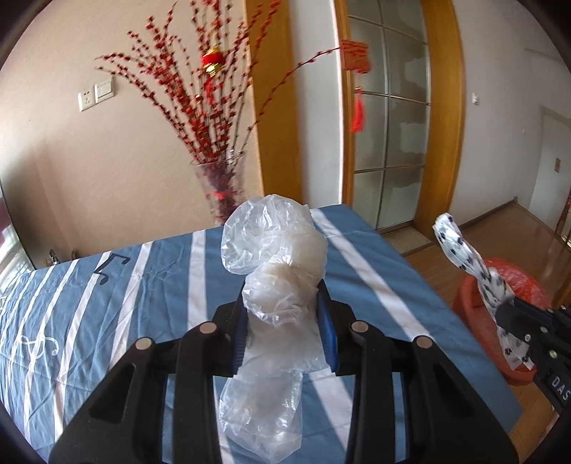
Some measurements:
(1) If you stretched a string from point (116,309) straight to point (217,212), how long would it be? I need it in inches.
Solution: 13.0 inches
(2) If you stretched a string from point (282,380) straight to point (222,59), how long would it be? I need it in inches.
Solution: 11.8 inches
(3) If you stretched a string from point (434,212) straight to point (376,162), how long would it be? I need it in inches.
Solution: 26.2 inches
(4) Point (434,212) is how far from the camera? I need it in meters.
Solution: 1.429 meters
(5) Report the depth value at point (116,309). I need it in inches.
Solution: 10.7 inches
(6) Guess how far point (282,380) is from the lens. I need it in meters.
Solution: 0.094 meters
